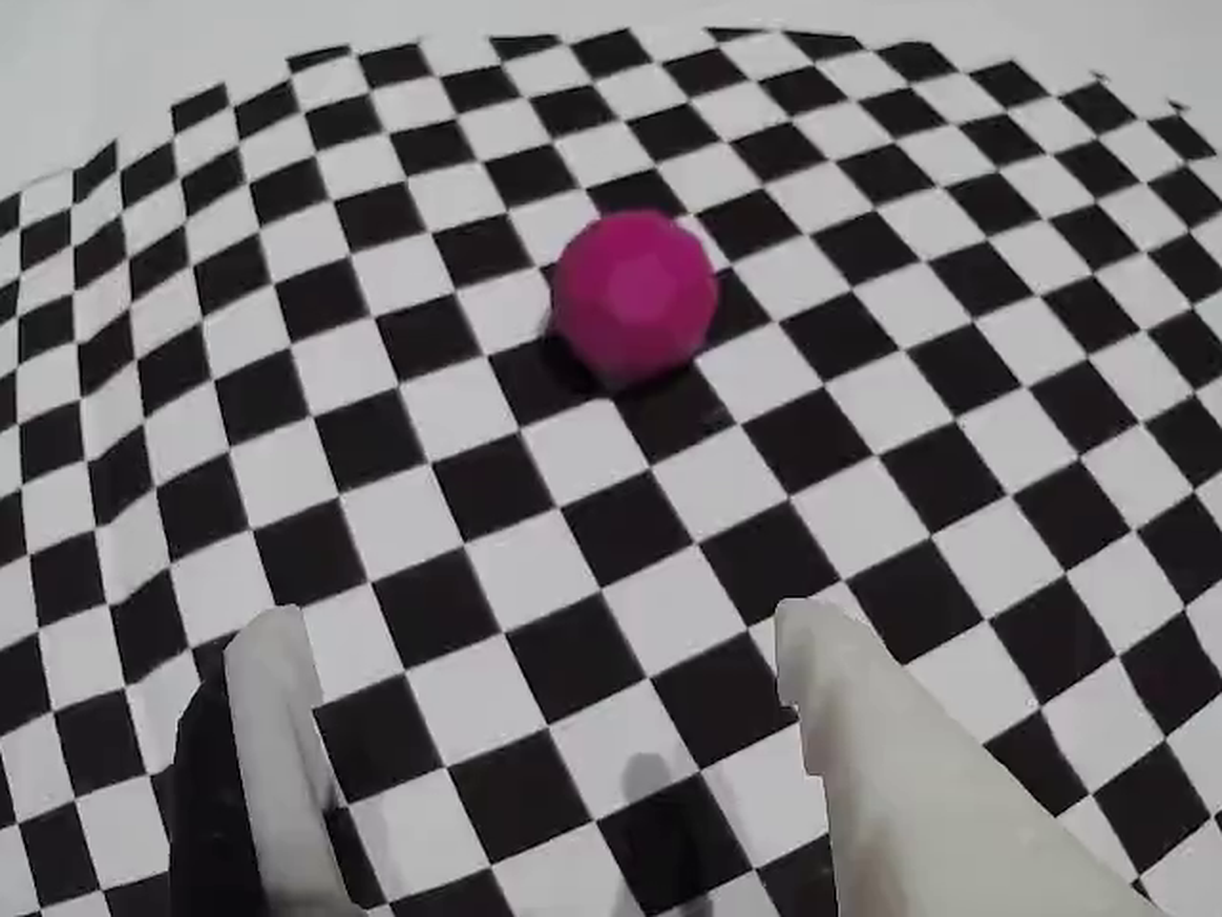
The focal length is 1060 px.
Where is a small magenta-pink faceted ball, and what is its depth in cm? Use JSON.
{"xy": [634, 291], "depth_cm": 19.7}
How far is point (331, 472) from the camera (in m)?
0.20
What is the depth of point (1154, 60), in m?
0.29
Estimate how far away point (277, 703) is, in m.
0.10
